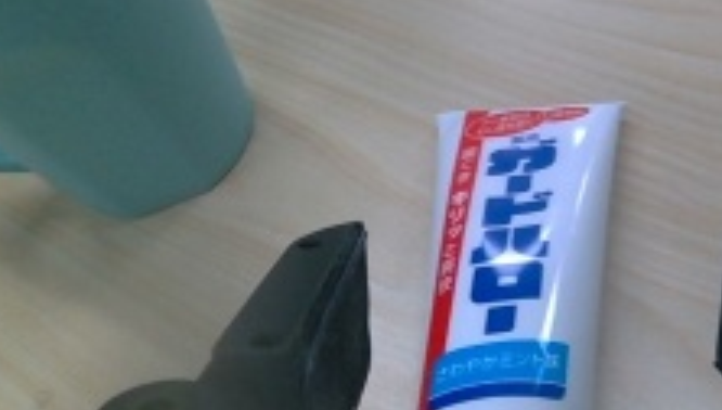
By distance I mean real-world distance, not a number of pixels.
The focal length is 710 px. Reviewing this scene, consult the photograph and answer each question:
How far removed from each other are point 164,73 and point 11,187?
10.5 centimetres

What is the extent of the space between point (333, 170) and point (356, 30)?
0.070 meters

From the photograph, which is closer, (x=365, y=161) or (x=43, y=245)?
(x=365, y=161)

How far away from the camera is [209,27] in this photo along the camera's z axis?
24.0 centimetres

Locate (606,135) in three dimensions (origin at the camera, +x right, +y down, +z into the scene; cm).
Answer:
(7.4, -2.1, 20.6)

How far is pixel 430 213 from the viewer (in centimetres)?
22.6

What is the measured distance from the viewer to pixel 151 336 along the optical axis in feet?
0.757

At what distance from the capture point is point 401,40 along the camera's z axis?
0.276 m

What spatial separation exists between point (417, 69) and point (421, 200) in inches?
2.33

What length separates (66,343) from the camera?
0.239 metres

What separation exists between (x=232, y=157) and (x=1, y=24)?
0.089 m

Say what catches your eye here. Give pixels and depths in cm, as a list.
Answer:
- tube (495, 343): 15.8 cm

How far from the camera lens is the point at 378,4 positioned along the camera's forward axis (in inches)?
11.52

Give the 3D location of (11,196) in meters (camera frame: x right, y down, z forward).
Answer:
(-0.127, -0.003, 0.287)

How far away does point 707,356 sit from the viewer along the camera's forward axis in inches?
6.84

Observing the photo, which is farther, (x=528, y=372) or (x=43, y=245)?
(x=43, y=245)

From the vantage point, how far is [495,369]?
0.503 feet

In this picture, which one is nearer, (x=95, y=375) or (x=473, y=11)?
(x=95, y=375)
